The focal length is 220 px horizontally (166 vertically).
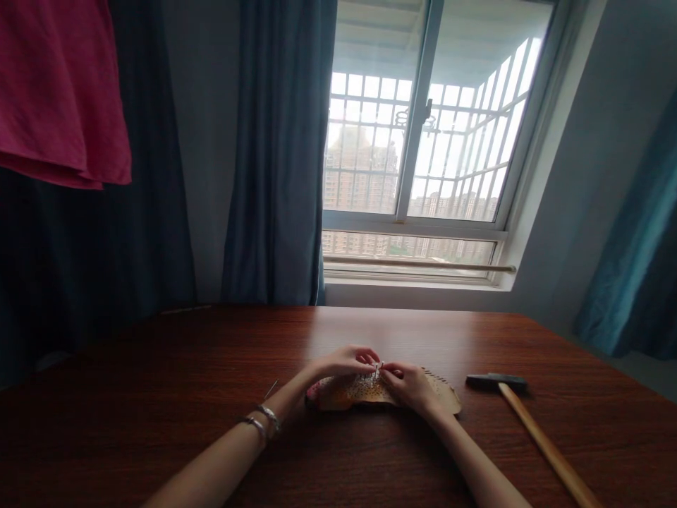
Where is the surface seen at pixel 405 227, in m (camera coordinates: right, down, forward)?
(0.327, -0.168, 1.035)

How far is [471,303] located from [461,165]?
131.5cm

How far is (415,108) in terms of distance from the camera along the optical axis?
83.0cm

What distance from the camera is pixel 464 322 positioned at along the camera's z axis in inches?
45.78

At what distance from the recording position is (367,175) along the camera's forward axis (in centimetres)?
157.1

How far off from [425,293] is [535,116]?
3.847 feet

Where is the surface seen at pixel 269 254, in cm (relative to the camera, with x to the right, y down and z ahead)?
(-25.0, -0.1, 84.1)

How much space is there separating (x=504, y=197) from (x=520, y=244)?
0.326m

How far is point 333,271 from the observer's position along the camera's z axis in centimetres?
114.4

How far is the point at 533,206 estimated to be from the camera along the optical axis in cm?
92.5

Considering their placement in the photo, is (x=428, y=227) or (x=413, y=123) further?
(x=428, y=227)

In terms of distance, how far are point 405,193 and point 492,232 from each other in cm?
57.7

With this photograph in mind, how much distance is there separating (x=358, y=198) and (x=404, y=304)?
105.4cm

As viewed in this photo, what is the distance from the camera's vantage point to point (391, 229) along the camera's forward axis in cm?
103.8

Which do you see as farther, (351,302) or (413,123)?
(351,302)

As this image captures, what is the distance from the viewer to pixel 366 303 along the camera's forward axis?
1.134 metres

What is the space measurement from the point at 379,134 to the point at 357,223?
1044mm

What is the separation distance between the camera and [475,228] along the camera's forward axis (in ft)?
3.561

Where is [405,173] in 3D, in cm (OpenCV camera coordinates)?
(29.4, -46.8, 93.0)

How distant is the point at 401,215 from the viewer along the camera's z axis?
101.2cm

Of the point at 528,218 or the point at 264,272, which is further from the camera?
the point at 528,218
